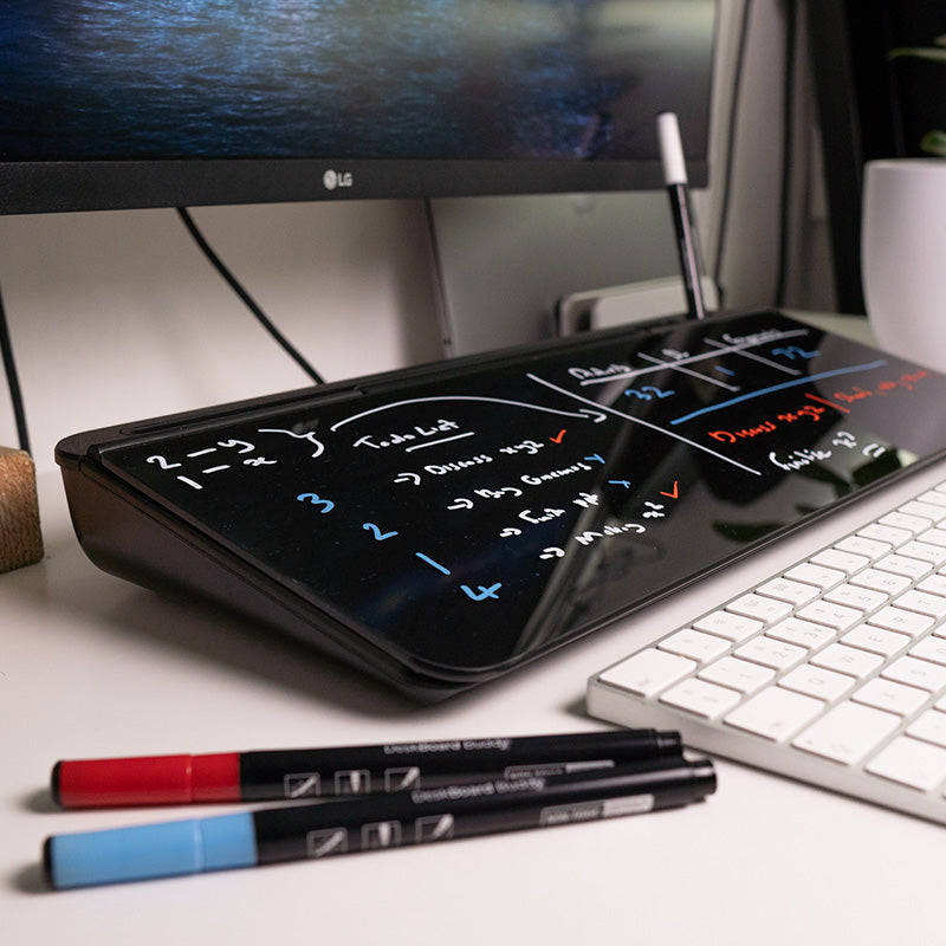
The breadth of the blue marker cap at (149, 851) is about 1.0 cm.
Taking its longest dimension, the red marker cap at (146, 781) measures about 4.1 cm.
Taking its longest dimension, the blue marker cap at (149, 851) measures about 4.2 cm.
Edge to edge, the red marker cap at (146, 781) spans 1.0 cm.
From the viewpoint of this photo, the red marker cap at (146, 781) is 34.4 cm away.
